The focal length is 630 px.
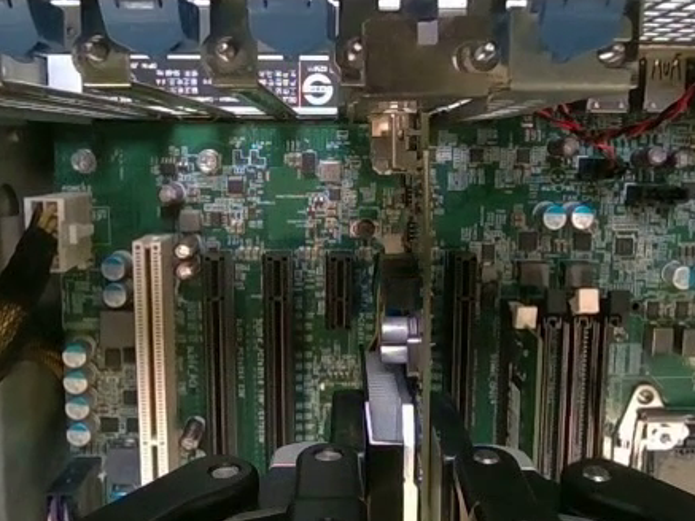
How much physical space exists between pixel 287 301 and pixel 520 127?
0.097 meters

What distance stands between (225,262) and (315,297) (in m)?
0.033

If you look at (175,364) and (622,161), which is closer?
(622,161)

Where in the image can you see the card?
(407, 355)

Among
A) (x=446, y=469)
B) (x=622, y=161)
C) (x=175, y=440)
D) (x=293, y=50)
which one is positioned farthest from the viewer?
(x=175, y=440)

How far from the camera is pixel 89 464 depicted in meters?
0.217

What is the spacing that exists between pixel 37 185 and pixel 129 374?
0.072 m

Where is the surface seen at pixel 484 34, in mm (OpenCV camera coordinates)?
(22, -36, 96)

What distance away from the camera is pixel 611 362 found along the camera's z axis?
22.2 centimetres

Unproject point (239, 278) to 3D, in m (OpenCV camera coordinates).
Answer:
(-0.037, 0.006, 0.214)

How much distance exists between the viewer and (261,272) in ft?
0.701

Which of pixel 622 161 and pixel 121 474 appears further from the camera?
pixel 121 474

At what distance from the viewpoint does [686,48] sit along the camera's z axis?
17.0cm

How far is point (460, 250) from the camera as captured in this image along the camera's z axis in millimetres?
213

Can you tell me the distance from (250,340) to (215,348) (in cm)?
1.2

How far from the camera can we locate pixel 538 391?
0.219m

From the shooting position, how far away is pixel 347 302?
21.1cm

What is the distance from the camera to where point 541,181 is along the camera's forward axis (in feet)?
0.689
